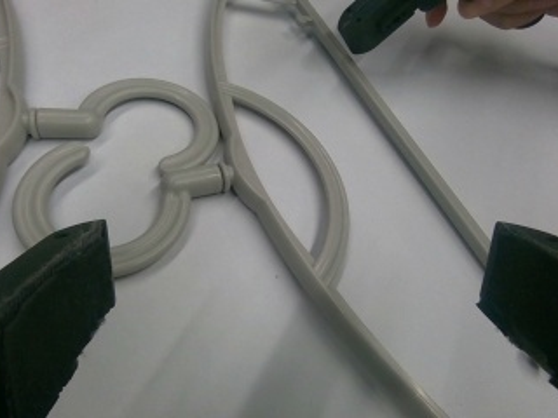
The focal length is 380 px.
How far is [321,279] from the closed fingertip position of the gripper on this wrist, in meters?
0.04

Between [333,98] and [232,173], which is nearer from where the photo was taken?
[232,173]

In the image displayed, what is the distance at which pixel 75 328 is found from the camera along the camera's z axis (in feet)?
0.23

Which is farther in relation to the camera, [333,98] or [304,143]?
[333,98]

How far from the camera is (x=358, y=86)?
0.766 feet

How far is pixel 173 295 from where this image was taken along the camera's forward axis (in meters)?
0.14

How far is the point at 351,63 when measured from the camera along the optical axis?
245 millimetres

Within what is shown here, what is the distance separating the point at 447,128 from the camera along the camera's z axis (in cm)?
23.0

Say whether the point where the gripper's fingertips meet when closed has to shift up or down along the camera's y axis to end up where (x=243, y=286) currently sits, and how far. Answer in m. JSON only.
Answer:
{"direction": "down", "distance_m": 0.023}

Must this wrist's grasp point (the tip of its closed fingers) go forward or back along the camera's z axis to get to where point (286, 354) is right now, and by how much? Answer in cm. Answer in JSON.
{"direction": "forward", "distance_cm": 2.0}

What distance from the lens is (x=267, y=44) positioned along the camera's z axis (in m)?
0.24

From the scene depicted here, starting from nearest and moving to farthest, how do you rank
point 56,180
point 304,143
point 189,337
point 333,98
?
1. point 189,337
2. point 56,180
3. point 304,143
4. point 333,98

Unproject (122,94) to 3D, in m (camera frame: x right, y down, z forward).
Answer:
(-0.076, -0.056, 0.181)

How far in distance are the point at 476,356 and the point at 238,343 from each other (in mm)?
93

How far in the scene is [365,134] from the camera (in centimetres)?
21.0

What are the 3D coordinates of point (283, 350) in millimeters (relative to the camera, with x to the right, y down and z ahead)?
(1, 50, 133)

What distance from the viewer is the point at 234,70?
219 mm

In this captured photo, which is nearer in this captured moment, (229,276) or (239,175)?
(229,276)

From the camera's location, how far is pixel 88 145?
16.6cm

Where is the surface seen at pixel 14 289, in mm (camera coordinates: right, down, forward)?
(-41, 13, 57)

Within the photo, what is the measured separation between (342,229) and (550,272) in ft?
0.32

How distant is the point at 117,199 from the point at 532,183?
8.64 inches

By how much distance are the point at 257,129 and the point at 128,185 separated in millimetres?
71

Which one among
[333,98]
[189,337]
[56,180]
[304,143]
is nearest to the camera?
[189,337]

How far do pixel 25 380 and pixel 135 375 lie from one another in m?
0.07

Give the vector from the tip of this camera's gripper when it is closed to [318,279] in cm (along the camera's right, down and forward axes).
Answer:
(1.0, 2.1, 3.7)

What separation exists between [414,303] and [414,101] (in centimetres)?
13.7
